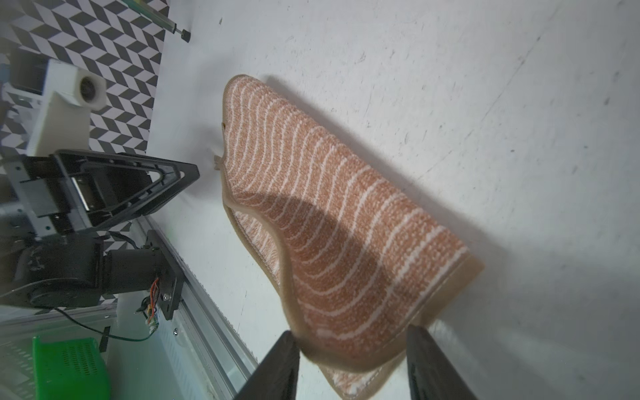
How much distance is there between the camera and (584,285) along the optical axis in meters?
0.077

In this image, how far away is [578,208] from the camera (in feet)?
0.263

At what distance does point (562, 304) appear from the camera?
80mm

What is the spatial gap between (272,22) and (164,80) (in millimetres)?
376

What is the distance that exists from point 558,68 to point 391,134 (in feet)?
0.226

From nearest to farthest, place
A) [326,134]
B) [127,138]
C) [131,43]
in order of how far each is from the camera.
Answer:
[326,134]
[131,43]
[127,138]

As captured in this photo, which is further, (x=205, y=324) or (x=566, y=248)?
(x=205, y=324)

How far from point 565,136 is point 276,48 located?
218mm

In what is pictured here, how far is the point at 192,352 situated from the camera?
269 millimetres

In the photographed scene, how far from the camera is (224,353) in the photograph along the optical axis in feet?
0.736

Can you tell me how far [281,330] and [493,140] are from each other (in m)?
0.178

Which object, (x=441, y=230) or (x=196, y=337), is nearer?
(x=441, y=230)

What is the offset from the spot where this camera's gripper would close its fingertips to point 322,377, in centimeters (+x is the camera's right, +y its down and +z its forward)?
(-0.7, 5.7, 5.4)

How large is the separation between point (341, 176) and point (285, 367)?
3.53 inches

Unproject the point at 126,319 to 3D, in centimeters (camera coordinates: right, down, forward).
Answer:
(-41.0, 22.2, 46.0)

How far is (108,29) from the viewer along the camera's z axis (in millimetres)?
446

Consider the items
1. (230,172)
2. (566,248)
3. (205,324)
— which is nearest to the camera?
(566,248)

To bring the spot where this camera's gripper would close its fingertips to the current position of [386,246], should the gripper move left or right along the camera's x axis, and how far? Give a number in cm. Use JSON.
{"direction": "right", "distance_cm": 2.5}

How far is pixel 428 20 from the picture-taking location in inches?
4.84

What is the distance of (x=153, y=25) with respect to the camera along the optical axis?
481mm

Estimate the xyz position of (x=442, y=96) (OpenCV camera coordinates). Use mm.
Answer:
(60, -51, 114)

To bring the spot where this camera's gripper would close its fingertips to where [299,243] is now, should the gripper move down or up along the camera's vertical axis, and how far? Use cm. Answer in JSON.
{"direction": "up", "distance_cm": 2.7}

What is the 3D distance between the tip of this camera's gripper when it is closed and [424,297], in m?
0.040

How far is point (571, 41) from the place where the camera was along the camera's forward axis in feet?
0.280

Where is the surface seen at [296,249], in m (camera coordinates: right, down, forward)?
(-0.018, 0.027, 0.144)

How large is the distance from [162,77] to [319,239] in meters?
0.547

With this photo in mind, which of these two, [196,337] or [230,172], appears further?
[196,337]
